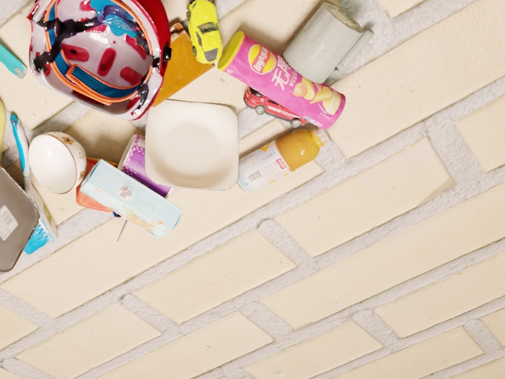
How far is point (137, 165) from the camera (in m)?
1.039
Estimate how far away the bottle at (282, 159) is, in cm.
111.6
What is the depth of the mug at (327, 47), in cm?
96.9
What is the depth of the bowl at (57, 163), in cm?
107.8
